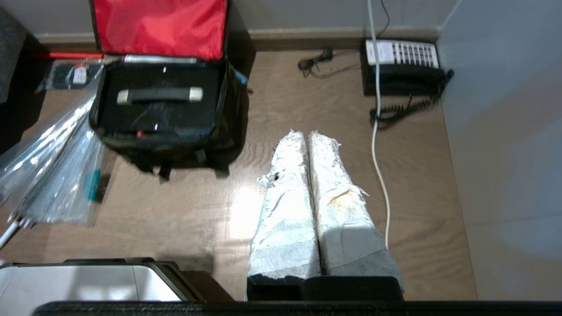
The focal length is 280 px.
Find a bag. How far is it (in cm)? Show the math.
Location: (167, 120)
Edges: (98, 89), (238, 89)
Span in the image = 238 - 98 = 140 px
True span ≈ 32.8 cm
Depth = focal length · true span / span in the image = 280 · 32.8 / 140 = 65.6 cm
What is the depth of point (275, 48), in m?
0.86
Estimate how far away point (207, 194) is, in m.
0.74
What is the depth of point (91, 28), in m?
0.79
